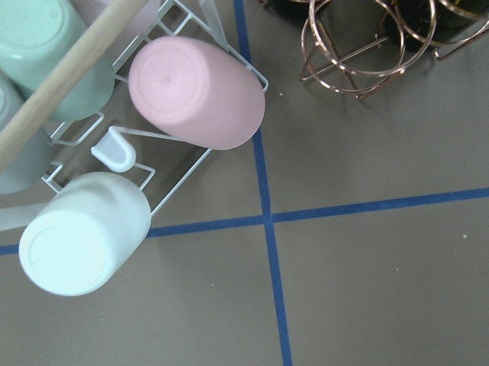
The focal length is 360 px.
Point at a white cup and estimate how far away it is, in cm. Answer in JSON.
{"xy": [79, 240], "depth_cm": 21.4}
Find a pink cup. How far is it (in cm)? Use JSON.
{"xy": [189, 87], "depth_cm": 20.6}
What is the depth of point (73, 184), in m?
0.26
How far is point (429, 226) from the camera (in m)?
0.36
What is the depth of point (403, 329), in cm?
36.8
